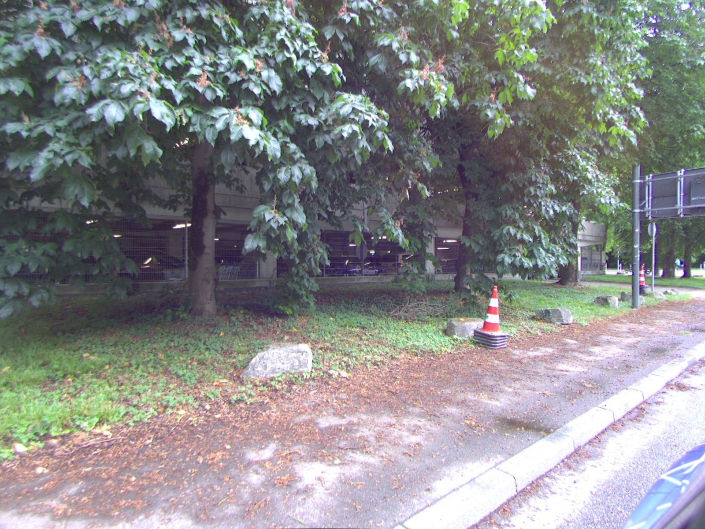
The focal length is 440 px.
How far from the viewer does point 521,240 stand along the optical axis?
878 centimetres

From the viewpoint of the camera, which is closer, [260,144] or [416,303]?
[260,144]

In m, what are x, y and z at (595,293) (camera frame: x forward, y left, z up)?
(15.70, -8.33, -0.97)

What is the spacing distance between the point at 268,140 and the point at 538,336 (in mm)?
6598

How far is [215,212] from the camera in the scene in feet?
23.1

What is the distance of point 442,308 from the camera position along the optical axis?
31.9 ft

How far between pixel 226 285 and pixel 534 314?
7.83 meters

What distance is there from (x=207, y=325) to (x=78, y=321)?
1799mm

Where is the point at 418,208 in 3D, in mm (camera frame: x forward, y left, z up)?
(9176, -1357, 1124)

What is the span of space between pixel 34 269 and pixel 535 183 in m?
8.12

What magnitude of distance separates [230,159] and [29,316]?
518cm

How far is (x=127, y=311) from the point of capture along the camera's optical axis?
6923mm

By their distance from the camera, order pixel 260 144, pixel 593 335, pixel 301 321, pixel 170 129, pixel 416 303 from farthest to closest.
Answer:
pixel 416 303 > pixel 593 335 > pixel 301 321 > pixel 260 144 > pixel 170 129

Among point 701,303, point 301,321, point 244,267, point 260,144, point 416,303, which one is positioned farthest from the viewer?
point 701,303

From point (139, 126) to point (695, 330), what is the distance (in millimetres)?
10907

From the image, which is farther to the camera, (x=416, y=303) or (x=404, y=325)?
(x=416, y=303)

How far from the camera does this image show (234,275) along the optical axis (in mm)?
12342

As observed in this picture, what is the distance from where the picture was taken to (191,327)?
6242mm

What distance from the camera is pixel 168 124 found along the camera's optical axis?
2806 mm

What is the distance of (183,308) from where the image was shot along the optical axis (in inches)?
265

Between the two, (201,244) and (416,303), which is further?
(416,303)

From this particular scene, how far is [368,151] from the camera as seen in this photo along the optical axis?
377 centimetres

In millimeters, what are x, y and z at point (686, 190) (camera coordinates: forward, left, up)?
(13211, -9551, 2057)
